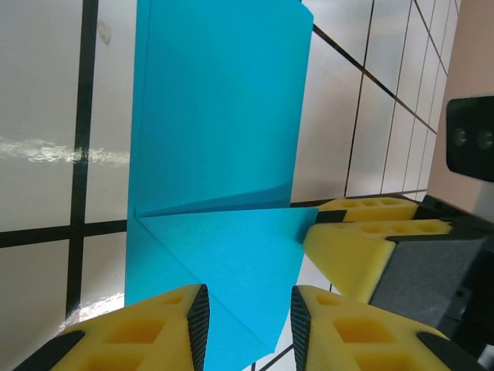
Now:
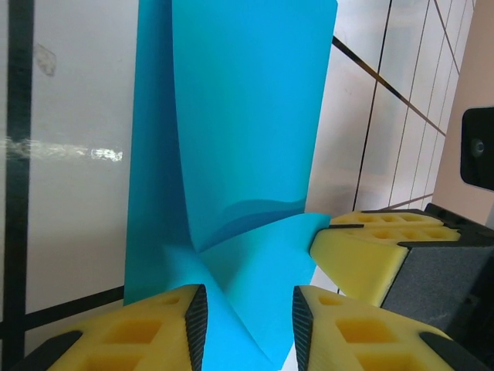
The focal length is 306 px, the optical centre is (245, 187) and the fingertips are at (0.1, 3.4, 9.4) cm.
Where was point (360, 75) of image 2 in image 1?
[346, 67]
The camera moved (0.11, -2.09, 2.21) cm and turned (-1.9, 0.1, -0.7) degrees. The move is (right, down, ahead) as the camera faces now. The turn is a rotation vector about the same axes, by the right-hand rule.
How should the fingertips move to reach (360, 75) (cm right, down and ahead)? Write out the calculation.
Match in image 1: (346, 67)
Lens distortion: small
Without the rotation = (346, 67) rotated by (1.9, -0.1, 0.7) degrees = (348, 56)
Shift in y = 56 - 75 = -19 px
Pixels from centre = 56 - 187 = -131 px
Depth = (focal length * move down - pixels from centre * move ahead) / shift = (306 * (-2.09) - (-131) * 2.21) / (-19) = (-639.54 - (-289.51)) / (-19) = -350.03 / (-19) = 18.4 cm
Right of the camera = (x - centre x) * depth / focal length = (360 - 245) * 18.4 / 306 = 6.9 cm
Down from the camera = (y - centre y) * depth / focal length = (75 - 187) * 18.4 / 306 = -6.7 cm
From the fingertips = (right, down, depth) - fingertips = (6.9, -6.7, 18.4) - (0.1, 3.4, 9.4) = (6.8, -10.1, 9.0) cm
Would the fingertips close on that exact spot? no
